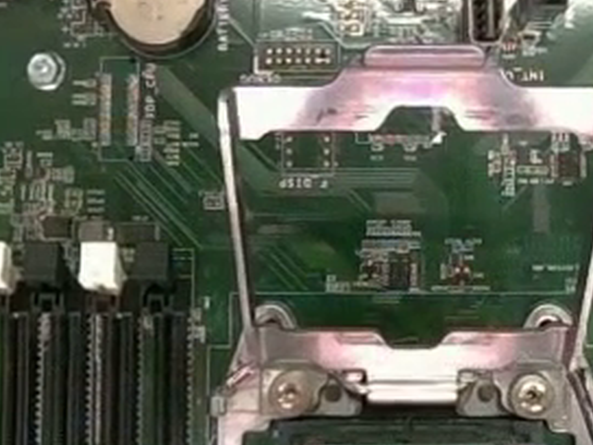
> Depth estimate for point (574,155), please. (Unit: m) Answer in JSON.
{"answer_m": 0.170}
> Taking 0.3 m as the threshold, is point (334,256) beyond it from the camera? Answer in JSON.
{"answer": false}
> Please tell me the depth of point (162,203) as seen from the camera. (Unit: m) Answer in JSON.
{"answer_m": 0.178}
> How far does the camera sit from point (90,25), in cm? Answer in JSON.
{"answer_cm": 18.2}
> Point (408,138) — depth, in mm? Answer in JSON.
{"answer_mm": 174}
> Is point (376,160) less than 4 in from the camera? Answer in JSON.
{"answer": false}
